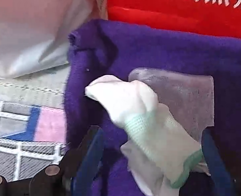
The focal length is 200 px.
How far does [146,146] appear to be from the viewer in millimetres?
137

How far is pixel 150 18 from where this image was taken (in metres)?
0.204

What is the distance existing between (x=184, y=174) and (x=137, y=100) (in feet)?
0.202

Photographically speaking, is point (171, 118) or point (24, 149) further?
point (24, 149)

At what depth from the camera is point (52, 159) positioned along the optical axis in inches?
7.13

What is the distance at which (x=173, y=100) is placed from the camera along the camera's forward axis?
0.197 m

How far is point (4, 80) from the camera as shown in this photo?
217mm

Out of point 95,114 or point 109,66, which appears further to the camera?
point 109,66

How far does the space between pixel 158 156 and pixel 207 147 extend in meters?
0.039

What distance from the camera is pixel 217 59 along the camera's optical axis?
21.2cm

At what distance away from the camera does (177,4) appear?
0.182 meters

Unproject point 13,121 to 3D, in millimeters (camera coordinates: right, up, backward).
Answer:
(-115, -27, -196)

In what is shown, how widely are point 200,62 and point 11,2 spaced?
0.644 feet

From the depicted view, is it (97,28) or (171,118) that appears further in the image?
(97,28)

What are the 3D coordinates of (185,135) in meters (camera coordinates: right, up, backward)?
(0.047, -0.028, -0.143)

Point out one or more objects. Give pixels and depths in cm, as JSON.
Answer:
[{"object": "white glove", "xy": [153, 130], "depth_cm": 14.2}, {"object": "purple towel", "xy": [239, 60], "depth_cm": 21.0}]

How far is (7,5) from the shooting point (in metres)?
0.124

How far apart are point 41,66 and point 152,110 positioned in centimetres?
12.5
